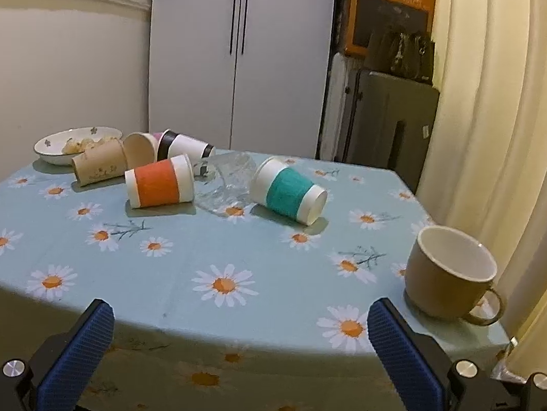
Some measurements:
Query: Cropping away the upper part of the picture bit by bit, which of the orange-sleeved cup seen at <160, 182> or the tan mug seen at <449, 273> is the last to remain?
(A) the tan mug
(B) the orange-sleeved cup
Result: (A)
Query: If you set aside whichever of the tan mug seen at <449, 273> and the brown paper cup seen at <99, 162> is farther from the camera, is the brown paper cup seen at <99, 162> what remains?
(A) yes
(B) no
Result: (B)
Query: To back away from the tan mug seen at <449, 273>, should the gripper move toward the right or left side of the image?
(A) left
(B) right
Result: (A)
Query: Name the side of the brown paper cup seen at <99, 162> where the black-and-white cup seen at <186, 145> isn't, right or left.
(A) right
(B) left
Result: (B)
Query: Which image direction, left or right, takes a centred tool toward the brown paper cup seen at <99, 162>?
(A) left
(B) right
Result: (A)
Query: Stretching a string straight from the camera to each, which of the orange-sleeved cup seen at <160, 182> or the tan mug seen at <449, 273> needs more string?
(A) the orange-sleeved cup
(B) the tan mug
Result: (A)
